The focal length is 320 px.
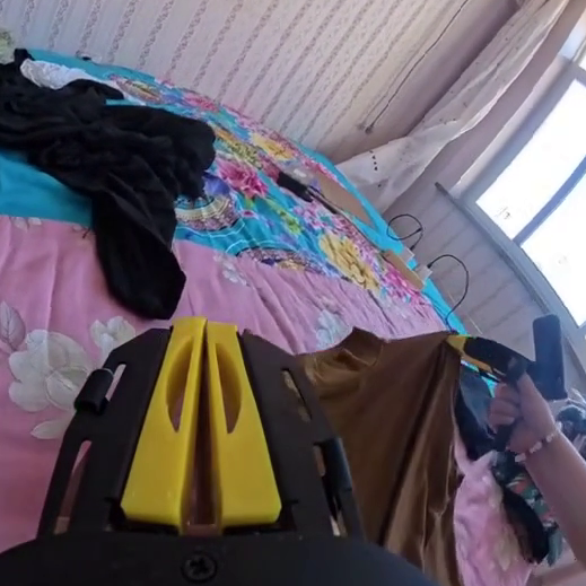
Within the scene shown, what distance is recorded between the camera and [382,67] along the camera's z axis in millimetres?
1482

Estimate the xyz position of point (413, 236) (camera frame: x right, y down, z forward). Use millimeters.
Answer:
(741, -341, 1896)

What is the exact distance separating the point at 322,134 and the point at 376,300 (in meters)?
1.274

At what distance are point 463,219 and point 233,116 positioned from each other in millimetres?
1358

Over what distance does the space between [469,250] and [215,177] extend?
1.547 m

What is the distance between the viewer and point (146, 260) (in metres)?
0.336

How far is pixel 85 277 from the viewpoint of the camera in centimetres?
29.0

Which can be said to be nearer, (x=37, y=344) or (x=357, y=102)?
(x=37, y=344)

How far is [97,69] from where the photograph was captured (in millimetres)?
842

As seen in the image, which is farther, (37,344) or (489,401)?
(489,401)

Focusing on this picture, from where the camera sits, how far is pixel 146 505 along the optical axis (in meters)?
0.052

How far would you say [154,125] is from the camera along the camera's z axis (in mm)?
494

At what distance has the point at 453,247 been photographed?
1747 millimetres

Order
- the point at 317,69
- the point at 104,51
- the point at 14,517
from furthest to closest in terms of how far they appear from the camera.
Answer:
the point at 317,69, the point at 104,51, the point at 14,517

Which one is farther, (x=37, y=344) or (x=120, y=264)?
(x=120, y=264)

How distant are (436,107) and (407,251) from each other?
1.250 meters

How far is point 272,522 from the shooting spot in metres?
0.058

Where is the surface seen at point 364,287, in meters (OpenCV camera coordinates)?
(0.174, -0.015, 0.779)

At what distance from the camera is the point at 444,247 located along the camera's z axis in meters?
1.777

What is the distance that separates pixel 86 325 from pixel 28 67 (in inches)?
30.46

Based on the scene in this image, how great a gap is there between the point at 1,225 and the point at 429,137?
1969 millimetres

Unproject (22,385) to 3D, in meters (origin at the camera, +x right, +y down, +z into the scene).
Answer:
(-0.209, 0.071, 0.180)

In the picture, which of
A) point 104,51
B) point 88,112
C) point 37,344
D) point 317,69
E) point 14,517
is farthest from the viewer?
point 317,69
